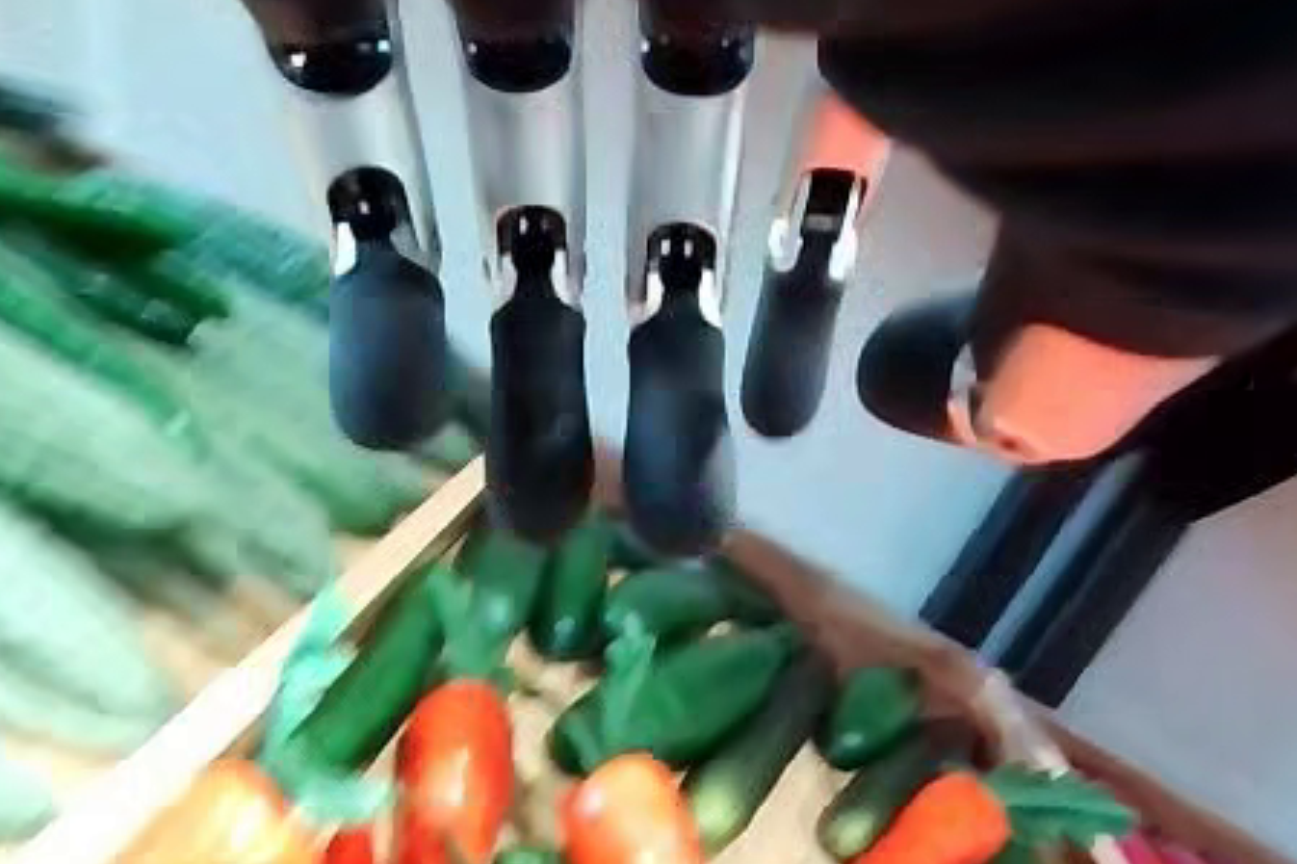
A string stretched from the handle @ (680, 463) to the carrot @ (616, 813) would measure 19 cm.
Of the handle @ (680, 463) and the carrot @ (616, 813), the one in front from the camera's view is the handle.
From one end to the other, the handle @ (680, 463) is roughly 4 cm.
